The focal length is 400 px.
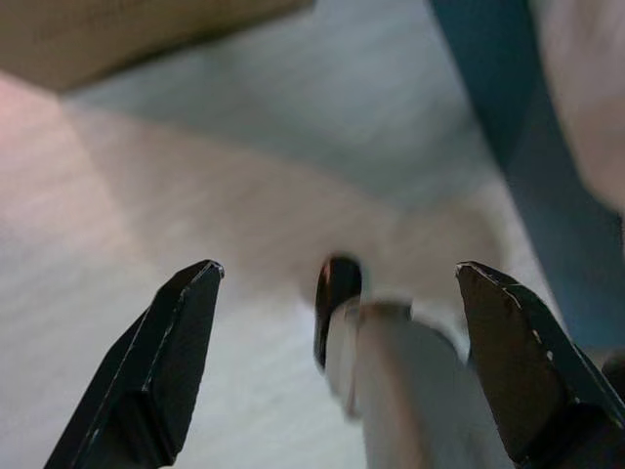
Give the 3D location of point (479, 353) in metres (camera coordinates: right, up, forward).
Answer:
(0.040, -0.029, 0.097)

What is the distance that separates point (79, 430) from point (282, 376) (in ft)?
2.026

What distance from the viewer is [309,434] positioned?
0.652 meters

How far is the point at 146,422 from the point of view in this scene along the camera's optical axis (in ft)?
0.233

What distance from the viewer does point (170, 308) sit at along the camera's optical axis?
82mm

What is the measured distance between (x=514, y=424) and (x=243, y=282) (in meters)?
0.581

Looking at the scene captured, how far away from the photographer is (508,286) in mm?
90

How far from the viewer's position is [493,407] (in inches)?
3.51

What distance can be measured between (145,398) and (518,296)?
76 mm

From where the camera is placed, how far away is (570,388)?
6.7 centimetres

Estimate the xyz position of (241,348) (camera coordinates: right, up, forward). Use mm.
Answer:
(-120, -184, 641)

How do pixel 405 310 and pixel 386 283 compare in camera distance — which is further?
pixel 386 283

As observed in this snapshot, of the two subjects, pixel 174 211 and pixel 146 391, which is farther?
pixel 174 211

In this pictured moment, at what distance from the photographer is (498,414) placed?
0.285 ft

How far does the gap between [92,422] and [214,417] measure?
64.8 cm

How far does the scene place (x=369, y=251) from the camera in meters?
0.659

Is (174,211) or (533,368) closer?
(533,368)

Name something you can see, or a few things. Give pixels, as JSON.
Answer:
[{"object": "pale wooden floor", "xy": [195, 195]}]
